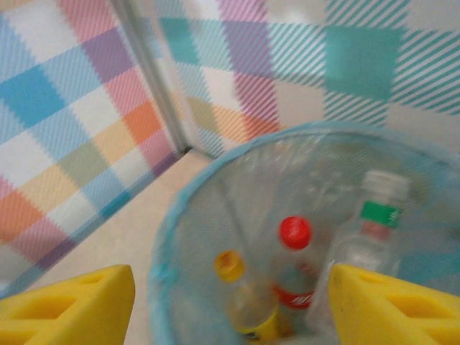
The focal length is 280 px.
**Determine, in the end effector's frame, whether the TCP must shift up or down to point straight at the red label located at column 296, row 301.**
down

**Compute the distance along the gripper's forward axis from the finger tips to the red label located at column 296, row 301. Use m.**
0.149m

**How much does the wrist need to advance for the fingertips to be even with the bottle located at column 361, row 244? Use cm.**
13.2cm

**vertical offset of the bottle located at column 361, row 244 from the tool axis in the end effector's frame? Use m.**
down 0.097m

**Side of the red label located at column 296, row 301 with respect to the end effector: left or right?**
right

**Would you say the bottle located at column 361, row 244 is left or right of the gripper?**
right

